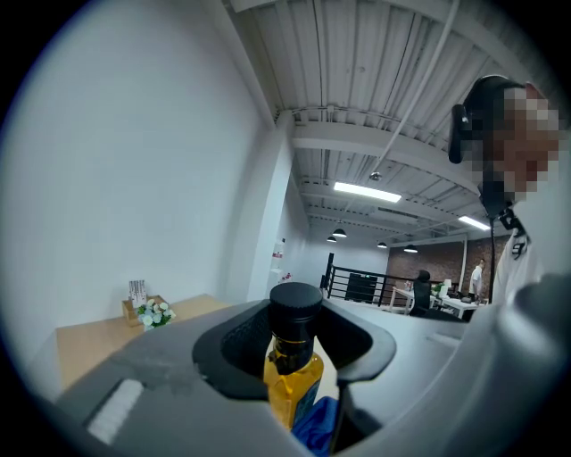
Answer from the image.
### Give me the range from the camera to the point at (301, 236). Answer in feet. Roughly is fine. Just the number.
14

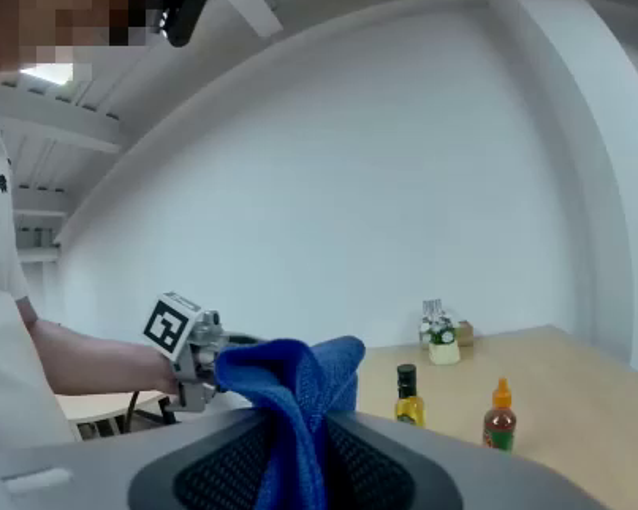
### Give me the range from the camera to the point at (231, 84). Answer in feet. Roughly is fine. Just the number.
5

